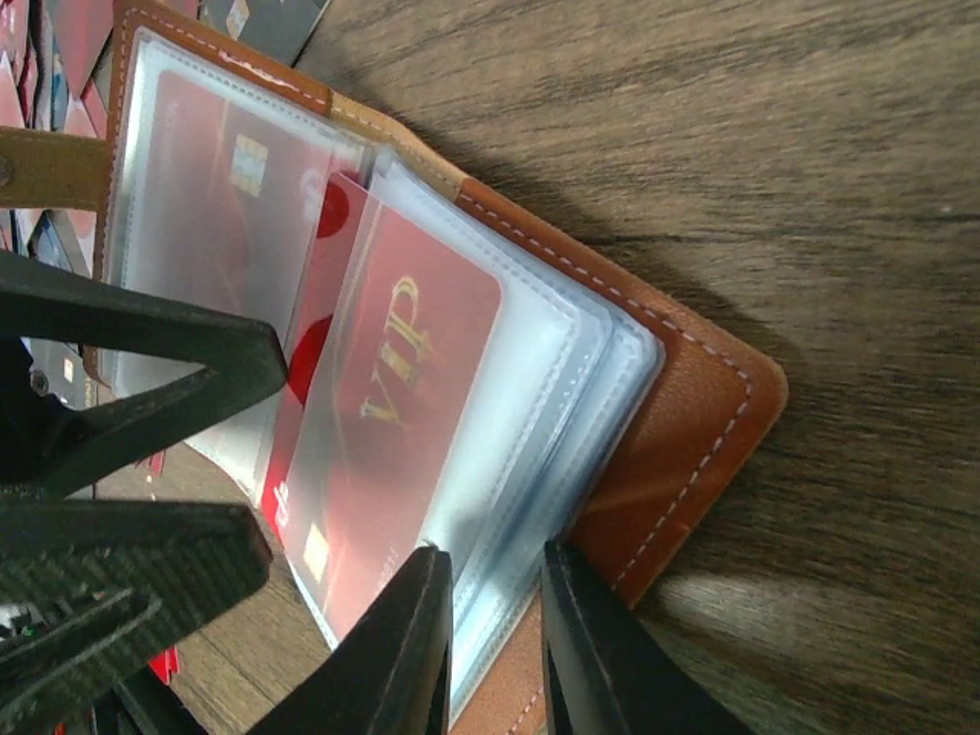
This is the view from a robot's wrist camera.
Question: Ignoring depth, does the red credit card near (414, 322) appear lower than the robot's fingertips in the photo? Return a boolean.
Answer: False

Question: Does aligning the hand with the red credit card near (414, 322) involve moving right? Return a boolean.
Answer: False

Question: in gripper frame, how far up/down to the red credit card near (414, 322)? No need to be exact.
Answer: 4 centimetres up

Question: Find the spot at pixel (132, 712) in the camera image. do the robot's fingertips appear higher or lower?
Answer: Higher

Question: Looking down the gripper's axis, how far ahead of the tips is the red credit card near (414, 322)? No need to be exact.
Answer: 2 centimetres

